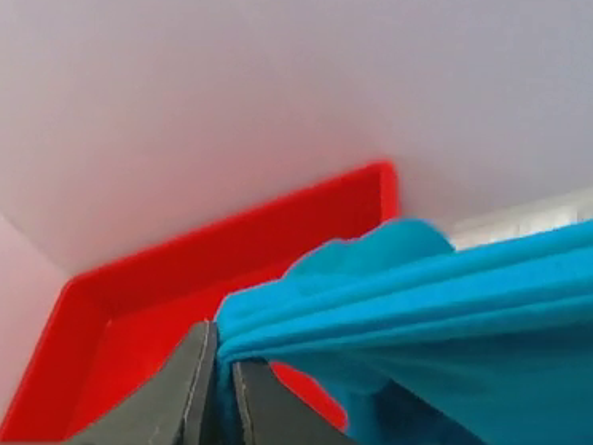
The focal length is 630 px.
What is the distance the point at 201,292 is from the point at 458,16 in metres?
0.401

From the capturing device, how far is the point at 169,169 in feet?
2.102

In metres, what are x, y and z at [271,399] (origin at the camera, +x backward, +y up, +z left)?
(-0.094, -0.027, 0.004)

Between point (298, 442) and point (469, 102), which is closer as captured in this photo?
point (298, 442)

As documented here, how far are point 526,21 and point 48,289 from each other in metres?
0.574

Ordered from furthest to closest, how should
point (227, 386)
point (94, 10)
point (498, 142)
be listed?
point (498, 142) > point (94, 10) > point (227, 386)

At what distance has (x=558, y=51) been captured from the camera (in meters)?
0.511

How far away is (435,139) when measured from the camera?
0.578 m

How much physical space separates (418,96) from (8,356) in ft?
1.637

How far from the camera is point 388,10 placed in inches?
19.92

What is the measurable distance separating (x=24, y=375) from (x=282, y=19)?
0.464 meters

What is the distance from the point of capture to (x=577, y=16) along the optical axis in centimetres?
49.1

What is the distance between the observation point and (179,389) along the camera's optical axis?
96 millimetres

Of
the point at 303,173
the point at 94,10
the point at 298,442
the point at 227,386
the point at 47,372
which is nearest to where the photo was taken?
the point at 298,442

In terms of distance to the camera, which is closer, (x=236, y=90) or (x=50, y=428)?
(x=236, y=90)

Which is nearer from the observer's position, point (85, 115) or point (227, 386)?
point (227, 386)

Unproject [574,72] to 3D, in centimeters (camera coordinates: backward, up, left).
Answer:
(-52.0, 11.6, -21.5)

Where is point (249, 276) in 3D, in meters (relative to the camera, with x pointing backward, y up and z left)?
(-0.697, -0.061, 0.053)

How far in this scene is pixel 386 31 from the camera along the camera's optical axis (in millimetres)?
517

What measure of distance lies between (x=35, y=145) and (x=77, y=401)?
0.958ft

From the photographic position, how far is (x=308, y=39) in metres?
0.530

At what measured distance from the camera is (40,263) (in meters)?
0.730

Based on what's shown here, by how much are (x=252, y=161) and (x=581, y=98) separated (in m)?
0.287
